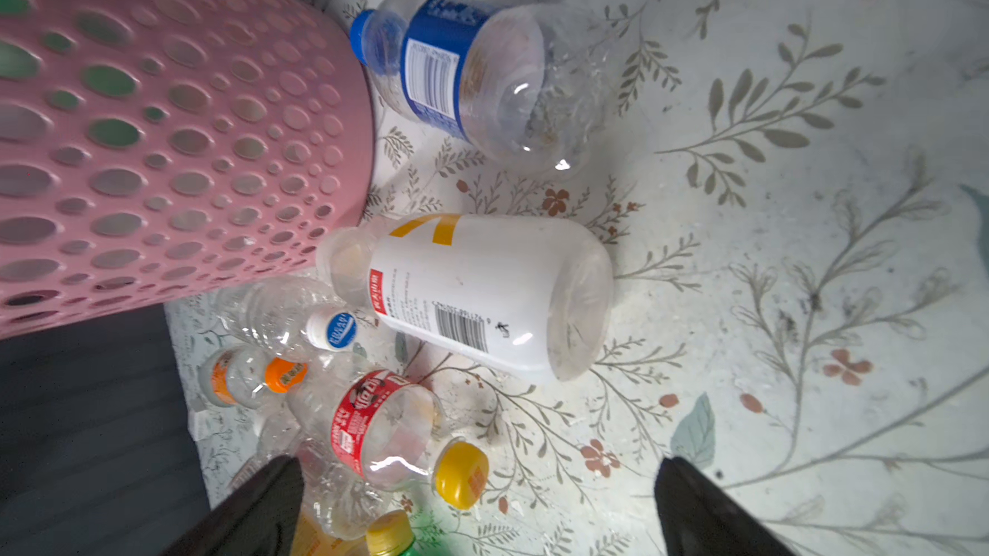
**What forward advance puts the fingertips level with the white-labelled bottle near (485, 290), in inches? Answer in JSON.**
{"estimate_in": 2.4}

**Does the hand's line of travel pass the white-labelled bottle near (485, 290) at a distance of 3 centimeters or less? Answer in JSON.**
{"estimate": true}

